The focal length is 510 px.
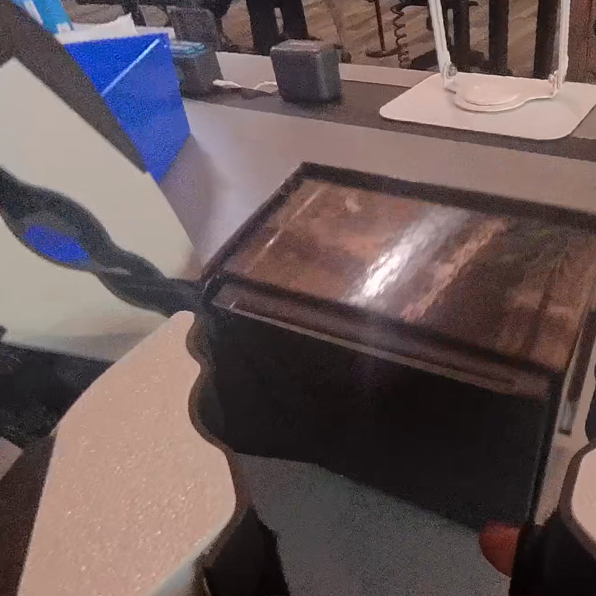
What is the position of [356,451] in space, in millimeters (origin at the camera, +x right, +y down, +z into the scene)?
(23, 58, 184)

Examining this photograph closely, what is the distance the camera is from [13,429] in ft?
0.60

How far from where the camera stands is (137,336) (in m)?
0.17

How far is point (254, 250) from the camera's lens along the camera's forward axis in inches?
6.38

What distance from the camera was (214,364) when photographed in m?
0.18

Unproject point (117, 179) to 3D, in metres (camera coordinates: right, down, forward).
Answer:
(-0.050, -0.033, 0.171)

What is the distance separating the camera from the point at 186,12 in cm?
78.1

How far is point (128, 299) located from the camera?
0.548 ft

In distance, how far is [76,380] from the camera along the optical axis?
0.562 feet

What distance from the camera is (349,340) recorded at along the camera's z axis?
0.443ft

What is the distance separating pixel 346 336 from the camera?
136 millimetres
